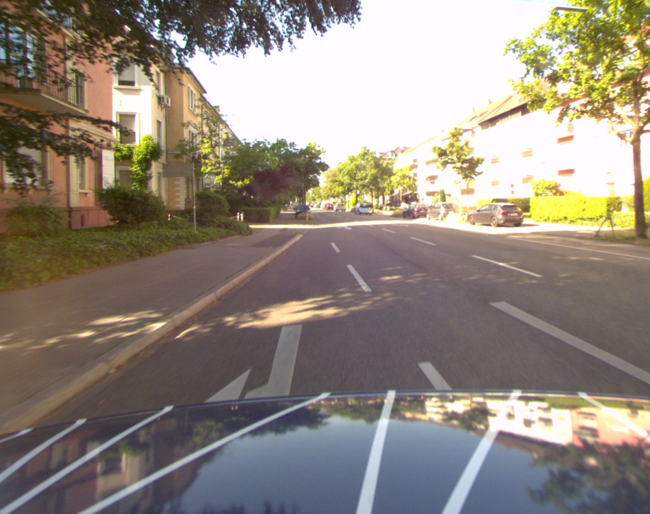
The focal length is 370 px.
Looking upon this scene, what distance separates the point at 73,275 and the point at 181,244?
464 centimetres

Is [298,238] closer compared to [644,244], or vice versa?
[644,244]

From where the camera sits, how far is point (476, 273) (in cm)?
784

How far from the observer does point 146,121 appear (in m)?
26.3

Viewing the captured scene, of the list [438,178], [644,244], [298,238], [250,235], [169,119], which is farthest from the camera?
[438,178]

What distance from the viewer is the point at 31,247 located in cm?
1086

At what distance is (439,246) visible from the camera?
1259 centimetres

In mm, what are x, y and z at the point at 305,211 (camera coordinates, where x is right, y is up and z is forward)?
(-1534, 4608, 37457)

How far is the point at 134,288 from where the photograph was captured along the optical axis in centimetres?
821

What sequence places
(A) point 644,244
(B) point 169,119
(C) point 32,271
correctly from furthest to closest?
(B) point 169,119, (A) point 644,244, (C) point 32,271

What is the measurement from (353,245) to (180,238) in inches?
236

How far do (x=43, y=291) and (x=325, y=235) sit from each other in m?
12.9

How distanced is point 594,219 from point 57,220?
23.4 m

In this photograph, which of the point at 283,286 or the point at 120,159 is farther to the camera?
the point at 120,159

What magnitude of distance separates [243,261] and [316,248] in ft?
13.0

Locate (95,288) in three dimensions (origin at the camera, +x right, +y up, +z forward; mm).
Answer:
(-4280, -517, 8301)

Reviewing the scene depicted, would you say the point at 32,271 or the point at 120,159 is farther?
the point at 120,159

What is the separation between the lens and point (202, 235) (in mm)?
15316

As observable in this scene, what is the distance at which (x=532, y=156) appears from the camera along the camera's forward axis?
1339 inches

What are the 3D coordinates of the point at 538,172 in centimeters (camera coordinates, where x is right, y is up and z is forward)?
(2143, 826, 3317)

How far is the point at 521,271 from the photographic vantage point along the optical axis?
7.66 metres

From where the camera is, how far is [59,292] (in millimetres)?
8007

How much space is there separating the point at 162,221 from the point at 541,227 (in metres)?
19.4
